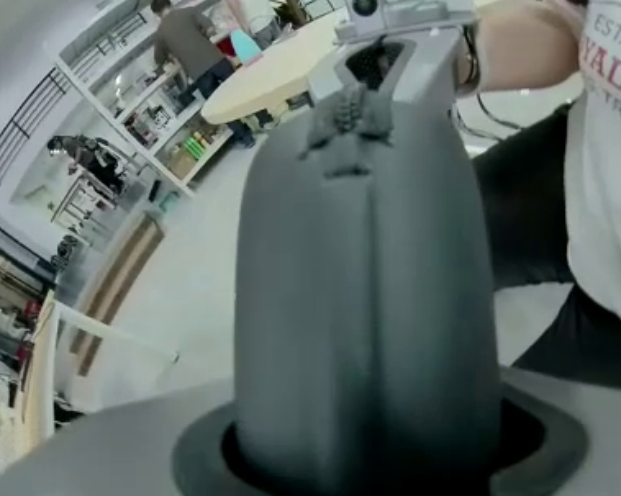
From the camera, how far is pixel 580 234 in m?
0.17

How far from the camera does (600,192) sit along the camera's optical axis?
0.13 m

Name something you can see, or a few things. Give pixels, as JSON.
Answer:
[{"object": "case", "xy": [358, 298]}]

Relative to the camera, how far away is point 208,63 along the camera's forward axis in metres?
1.89

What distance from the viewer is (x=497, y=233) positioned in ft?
0.97

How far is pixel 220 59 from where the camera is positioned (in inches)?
74.80

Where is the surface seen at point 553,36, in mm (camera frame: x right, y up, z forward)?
(225, 219, 119)

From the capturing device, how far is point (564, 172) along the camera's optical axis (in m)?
0.20

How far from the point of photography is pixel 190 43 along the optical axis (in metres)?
1.72

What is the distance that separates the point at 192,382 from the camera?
4.029 feet

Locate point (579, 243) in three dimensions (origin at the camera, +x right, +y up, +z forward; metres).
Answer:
(0.303, 0.003, 0.177)
